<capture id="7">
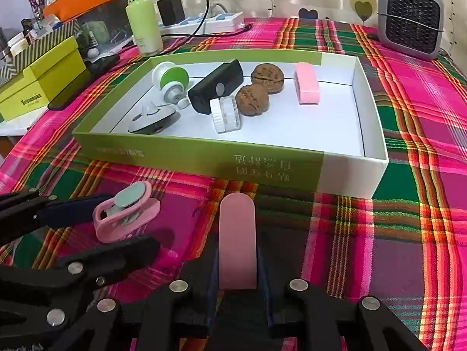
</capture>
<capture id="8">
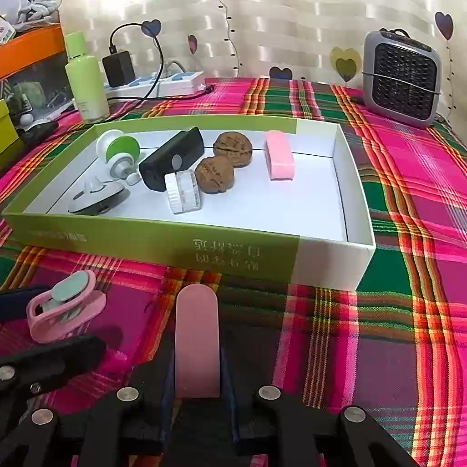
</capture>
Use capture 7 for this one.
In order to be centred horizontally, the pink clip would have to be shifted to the right.
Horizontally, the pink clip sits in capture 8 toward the left.
